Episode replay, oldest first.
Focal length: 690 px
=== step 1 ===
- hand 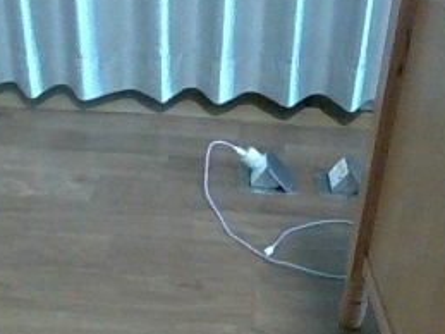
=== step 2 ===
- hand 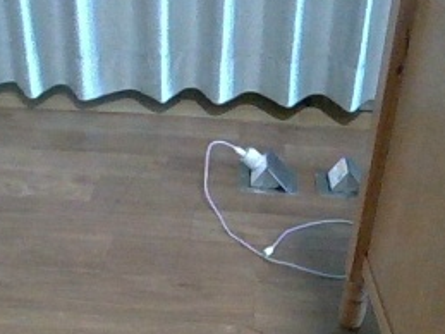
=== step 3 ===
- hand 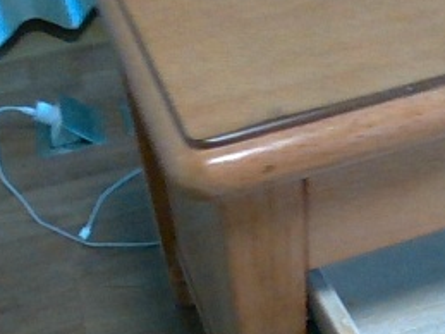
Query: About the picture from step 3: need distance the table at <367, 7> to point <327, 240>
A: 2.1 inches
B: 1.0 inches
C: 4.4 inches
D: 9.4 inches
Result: C
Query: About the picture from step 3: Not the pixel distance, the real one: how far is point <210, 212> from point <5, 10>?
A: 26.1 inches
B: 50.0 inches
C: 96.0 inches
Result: B
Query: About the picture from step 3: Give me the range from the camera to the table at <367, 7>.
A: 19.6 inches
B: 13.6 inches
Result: B
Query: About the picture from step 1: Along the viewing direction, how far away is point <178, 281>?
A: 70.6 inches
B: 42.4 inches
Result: B
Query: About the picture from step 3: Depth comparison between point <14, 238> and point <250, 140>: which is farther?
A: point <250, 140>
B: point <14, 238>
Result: B
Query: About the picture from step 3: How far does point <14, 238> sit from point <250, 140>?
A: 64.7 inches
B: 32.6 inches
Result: B
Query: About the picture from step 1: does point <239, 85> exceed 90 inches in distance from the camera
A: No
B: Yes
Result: A
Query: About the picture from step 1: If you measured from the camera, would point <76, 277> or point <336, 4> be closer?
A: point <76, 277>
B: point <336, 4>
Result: A
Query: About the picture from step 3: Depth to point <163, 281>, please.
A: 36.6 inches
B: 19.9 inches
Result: A
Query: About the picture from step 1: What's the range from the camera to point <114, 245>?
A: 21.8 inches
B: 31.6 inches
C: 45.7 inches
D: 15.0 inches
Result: C
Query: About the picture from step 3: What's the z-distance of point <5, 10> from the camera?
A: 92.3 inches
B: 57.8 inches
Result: B
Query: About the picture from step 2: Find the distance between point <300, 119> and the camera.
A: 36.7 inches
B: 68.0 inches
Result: B
